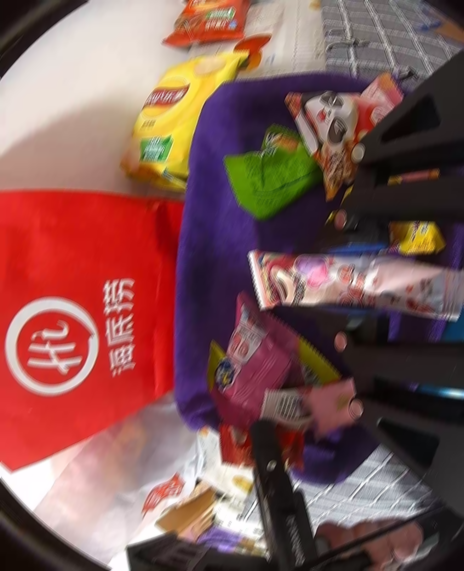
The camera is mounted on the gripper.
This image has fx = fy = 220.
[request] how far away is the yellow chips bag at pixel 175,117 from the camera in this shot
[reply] 6.5 inches
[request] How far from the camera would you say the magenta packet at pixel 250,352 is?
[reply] 5.5 inches
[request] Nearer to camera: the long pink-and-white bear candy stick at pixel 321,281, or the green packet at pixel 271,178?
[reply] the long pink-and-white bear candy stick
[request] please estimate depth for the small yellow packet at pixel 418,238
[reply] 3.8 inches
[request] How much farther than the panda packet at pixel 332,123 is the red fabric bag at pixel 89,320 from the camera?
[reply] 2.0 inches
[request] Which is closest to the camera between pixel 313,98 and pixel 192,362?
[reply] pixel 313,98
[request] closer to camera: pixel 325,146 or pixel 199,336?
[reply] pixel 325,146
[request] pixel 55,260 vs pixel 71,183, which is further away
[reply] pixel 71,183
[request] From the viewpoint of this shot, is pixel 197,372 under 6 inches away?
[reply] no
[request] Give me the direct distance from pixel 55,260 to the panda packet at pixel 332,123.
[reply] 7.1 inches
